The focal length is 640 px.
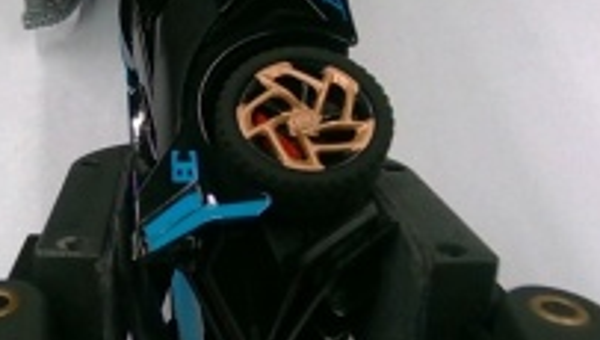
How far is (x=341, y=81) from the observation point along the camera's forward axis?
0.07 metres

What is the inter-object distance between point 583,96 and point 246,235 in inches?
4.84

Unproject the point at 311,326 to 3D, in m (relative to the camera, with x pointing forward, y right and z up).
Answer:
(0.082, 0.001, -0.020)

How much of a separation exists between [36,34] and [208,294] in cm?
11.9

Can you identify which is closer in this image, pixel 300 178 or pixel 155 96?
pixel 300 178

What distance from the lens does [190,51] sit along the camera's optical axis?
7.5cm

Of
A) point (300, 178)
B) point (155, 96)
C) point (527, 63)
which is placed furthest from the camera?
point (527, 63)

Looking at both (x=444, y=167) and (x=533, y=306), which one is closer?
(x=533, y=306)

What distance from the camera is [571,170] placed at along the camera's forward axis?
0.513ft

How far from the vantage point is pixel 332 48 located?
0.252 ft

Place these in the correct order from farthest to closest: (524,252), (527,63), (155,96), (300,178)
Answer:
(527,63) → (524,252) → (155,96) → (300,178)

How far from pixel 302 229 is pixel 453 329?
19 mm

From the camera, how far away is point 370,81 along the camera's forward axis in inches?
2.75

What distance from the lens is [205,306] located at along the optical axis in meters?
0.07

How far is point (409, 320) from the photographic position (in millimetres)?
73

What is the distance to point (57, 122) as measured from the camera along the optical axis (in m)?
0.15

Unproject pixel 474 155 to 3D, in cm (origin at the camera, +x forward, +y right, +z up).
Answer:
(15.6, 3.8, 0.3)

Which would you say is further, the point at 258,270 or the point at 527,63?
the point at 527,63

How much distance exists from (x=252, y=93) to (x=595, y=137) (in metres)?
0.12

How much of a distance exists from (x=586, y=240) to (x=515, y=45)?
0.175ft

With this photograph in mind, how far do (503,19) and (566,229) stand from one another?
6.0cm

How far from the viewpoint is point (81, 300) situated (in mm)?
66

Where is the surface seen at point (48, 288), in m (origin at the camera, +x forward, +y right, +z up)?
(0.065, -0.027, -0.013)
